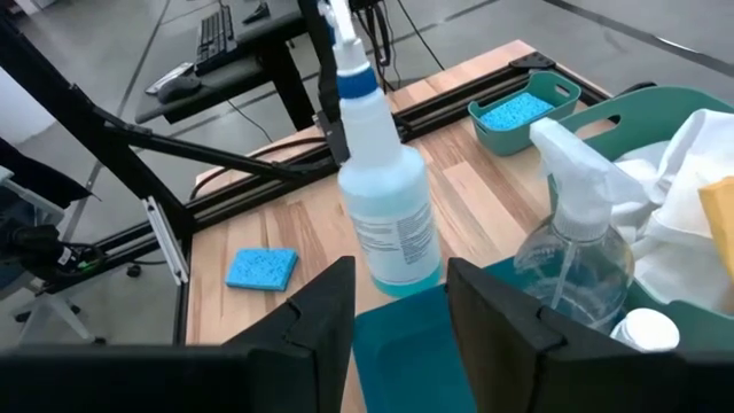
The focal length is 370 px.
Distance from the fingertips to the yellow cloth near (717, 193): 355 millimetres.
